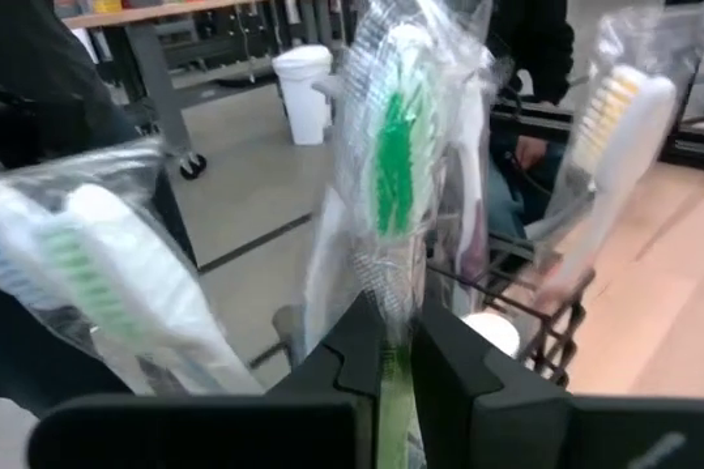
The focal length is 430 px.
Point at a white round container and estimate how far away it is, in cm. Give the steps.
Location: (303, 64)
Opposite edges: (301, 46), (301, 144)
Apparent span = 144 - 46 = 98 px
Real span ≈ 64.9 cm
Depth = focal length × real span / apparent span = 430 × 64.9 / 98 = 284.8 cm
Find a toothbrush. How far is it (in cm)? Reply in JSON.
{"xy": [624, 123], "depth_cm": 10.0}
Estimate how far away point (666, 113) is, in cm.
9.6
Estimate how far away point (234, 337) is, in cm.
148.4
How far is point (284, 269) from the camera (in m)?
1.81
